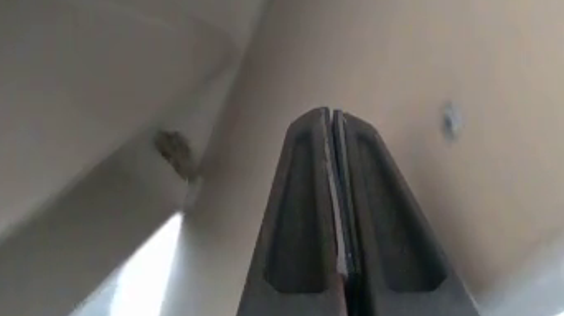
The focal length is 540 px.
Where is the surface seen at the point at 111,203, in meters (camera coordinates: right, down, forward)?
(-0.223, 0.059, 0.709)

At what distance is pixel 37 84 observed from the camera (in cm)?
43.2

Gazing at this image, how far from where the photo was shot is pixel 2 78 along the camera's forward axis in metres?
0.422

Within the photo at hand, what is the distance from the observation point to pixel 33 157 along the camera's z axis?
393 mm

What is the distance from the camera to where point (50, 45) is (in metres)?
0.462

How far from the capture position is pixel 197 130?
642mm

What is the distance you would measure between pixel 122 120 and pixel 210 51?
0.141m

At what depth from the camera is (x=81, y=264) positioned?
25.68 inches

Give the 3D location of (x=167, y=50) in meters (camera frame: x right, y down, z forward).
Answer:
(-0.110, -0.105, 0.520)

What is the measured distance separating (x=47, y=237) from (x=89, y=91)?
0.277 m

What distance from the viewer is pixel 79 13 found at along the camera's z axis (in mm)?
498

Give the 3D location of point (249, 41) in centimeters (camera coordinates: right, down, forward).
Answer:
(-3.2, -11.9, 54.7)

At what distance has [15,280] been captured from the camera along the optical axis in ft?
1.989

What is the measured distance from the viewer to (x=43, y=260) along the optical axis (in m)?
0.633
